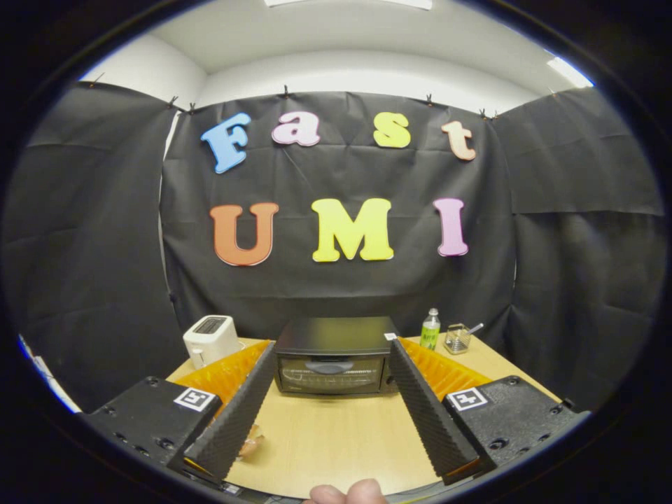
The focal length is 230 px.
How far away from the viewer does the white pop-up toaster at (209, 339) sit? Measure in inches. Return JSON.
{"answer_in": 21.0}
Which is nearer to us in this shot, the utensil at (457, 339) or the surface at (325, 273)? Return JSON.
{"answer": "utensil at (457, 339)"}
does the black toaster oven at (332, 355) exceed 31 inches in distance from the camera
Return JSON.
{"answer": false}
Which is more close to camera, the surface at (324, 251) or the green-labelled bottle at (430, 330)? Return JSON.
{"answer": "green-labelled bottle at (430, 330)"}
